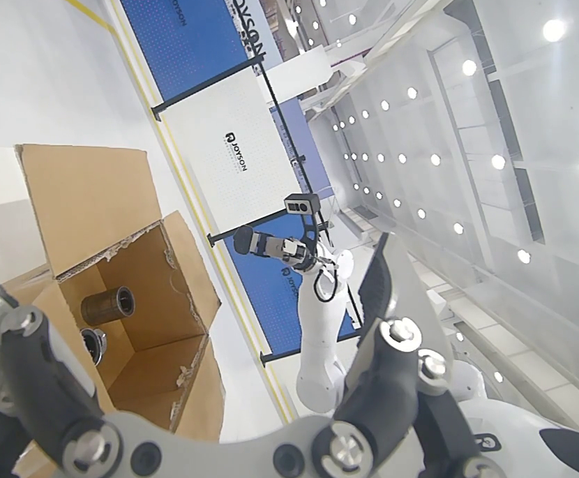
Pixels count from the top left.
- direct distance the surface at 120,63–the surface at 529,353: 6.94 m
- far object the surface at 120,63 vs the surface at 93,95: the surface at 120,63
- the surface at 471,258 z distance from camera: 6.94 m
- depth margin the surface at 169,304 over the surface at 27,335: 0.52 m
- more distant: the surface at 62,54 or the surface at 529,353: the surface at 529,353
